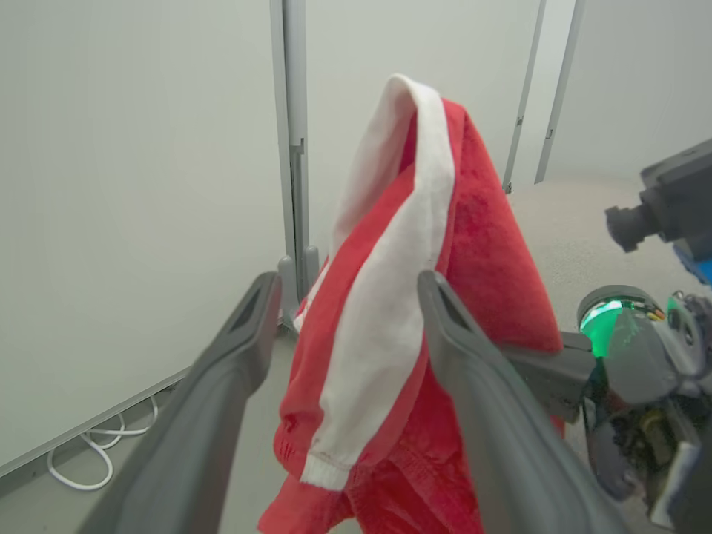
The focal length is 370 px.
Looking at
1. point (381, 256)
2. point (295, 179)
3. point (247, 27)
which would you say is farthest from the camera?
point (295, 179)

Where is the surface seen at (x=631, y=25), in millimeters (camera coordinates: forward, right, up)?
(1050, 855, 749)

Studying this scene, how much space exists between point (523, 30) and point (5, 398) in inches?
65.59

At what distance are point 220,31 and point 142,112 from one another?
0.617 feet

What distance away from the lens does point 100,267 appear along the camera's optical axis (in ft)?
1.880

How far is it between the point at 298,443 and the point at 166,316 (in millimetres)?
638

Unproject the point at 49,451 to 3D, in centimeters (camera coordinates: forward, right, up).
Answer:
(66.1, -57.0, -34.4)

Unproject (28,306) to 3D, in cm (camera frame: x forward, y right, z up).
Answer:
(51.9, -47.8, -5.8)

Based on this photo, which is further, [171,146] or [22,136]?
[171,146]

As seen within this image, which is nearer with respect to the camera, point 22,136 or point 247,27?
point 22,136

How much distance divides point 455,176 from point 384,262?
0.034 metres

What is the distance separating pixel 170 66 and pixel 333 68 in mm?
337

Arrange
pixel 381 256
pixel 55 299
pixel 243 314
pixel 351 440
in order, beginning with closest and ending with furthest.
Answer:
pixel 243 314 < pixel 381 256 < pixel 351 440 < pixel 55 299

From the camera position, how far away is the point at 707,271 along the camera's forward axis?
10.2cm

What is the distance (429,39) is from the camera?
915 millimetres

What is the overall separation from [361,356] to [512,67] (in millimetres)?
1459

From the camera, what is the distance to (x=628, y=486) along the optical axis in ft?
0.381

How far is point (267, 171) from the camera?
2.418 ft

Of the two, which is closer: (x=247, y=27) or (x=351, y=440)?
(x=351, y=440)

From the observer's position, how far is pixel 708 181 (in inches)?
3.95

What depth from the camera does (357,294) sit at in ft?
0.381

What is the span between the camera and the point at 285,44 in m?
0.667

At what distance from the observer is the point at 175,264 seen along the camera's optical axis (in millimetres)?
662
